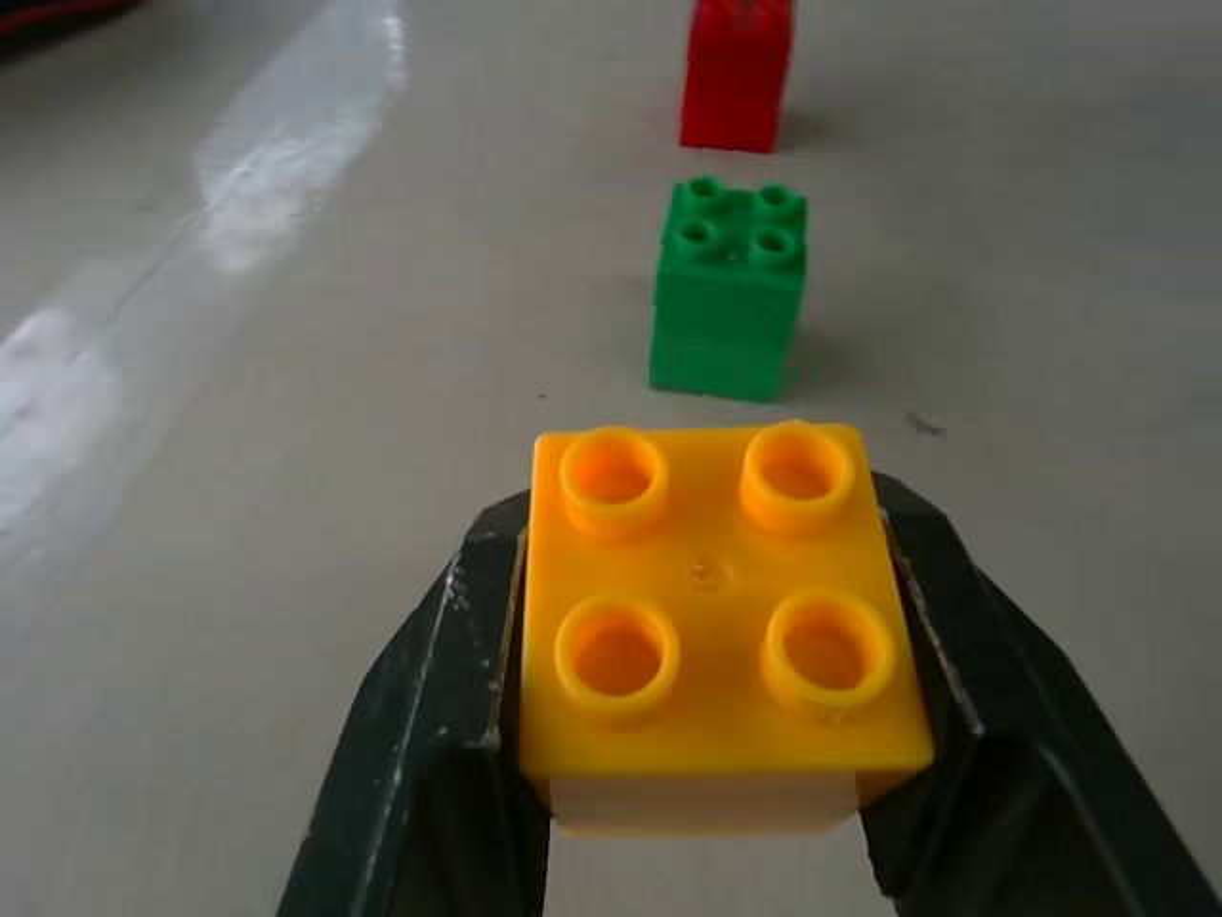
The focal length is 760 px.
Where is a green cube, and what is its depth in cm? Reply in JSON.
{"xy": [730, 289], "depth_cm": 15.9}
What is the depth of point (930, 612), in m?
0.067
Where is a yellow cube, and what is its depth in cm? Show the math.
Location: (718, 619)
Edges: (526, 634), (904, 624)
Size in the image = √((904 - 526)² + (634 - 624)²) = 378 px
Physical size ≈ 3.4 cm
Depth = focal length · physical size / size in the image = 760 · 3.4 / 378 = 6.8 cm
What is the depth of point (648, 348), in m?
0.190
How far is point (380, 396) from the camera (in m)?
0.183
